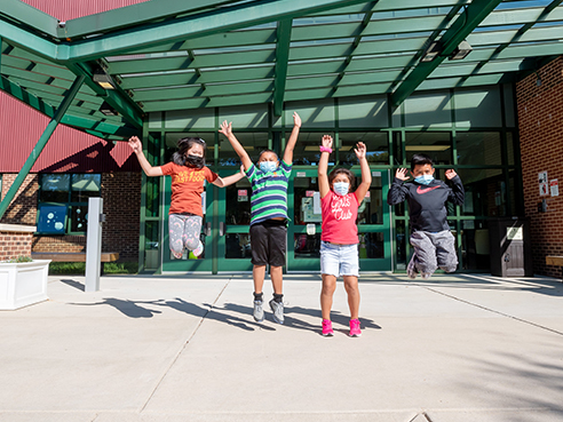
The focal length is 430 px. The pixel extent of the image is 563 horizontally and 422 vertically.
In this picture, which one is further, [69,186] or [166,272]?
[69,186]

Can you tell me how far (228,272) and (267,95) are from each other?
14.5ft

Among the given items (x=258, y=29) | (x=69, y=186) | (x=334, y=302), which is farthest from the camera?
(x=69, y=186)

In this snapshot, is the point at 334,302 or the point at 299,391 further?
the point at 334,302

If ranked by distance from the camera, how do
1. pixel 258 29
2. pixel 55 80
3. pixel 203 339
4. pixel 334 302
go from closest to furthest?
pixel 203 339, pixel 334 302, pixel 258 29, pixel 55 80

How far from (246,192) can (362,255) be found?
326cm

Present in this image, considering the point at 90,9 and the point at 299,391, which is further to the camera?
the point at 90,9

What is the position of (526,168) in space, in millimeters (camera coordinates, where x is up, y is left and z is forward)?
(1015, -5875, 10052)

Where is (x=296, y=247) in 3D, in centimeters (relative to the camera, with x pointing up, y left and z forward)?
(-90, -39, 1062)

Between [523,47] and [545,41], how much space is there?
42 centimetres

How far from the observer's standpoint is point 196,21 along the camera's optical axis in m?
6.47

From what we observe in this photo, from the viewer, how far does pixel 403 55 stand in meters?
8.86

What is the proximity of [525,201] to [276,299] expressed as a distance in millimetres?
8238

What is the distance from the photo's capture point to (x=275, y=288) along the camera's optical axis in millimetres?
4425

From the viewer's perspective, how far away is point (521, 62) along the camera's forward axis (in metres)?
9.77

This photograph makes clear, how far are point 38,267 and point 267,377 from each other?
4723 millimetres

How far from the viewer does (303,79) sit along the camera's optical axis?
9.59 meters

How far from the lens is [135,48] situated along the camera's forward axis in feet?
22.2

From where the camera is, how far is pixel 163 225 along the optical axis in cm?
1070

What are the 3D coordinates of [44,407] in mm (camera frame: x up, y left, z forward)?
(-1051, 1268, 2384)

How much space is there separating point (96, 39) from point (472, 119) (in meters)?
8.71

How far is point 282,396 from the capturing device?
98.5 inches

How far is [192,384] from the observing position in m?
2.70
